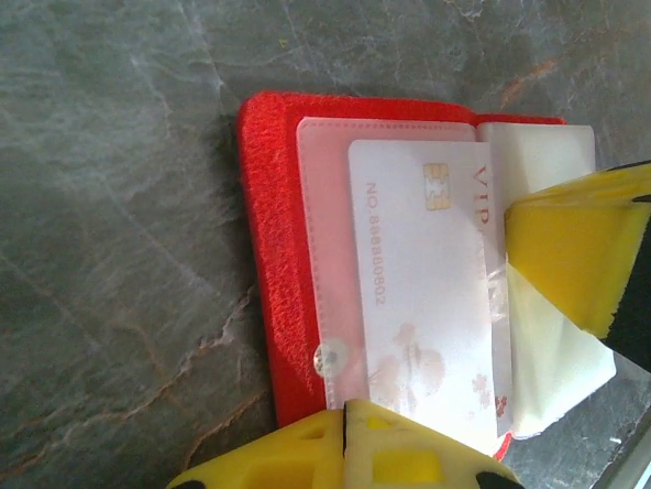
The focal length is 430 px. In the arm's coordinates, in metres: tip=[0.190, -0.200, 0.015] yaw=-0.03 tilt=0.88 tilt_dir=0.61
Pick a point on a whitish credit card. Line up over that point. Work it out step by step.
Whitish credit card: at (423, 297)
Where the gripper would land: (331, 418)
Error right in the image ≈ 0.021 m
Error up in the image ≈ 0.027 m
Image right, in the arm's axes = (cos(yaw), sin(yaw)) = (cos(-0.03), sin(-0.03)) = (1.000, -0.030)
Image up, in the arm's axes = (-sin(yaw), cos(yaw)) = (0.030, 1.000)
Move = error right × image right + error up × image up = 0.021 × (1.000, -0.030) + 0.027 × (0.030, 1.000) = (0.022, 0.026) m
Target = tip + move = (0.190, -0.200) + (0.022, 0.026) = (0.212, -0.174) m
Length of the move = √(0.022² + 0.026²) = 0.034 m
Lined up to begin with (within 0.02 m)? 0.034 ≥ 0.02, so no
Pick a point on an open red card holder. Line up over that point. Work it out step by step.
Open red card holder: at (269, 220)
Where the gripper would land: (331, 418)
Error right in the image ≈ -0.020 m
Error up in the image ≈ 0.043 m
Image right, in the arm's axes = (cos(yaw), sin(yaw)) = (cos(-0.03), sin(-0.03)) = (1.000, -0.030)
Image up, in the arm's axes = (-sin(yaw), cos(yaw)) = (0.030, 1.000)
Move = error right × image right + error up × image up = -0.020 × (1.000, -0.030) + 0.043 × (0.030, 1.000) = (-0.019, 0.044) m
Target = tip + move = (0.190, -0.200) + (-0.019, 0.044) = (0.171, -0.156) m
Length of the move = √((-0.019)² + 0.044²) = 0.048 m
Lined up to begin with (within 0.02 m)? 0.048 ≥ 0.02, so no
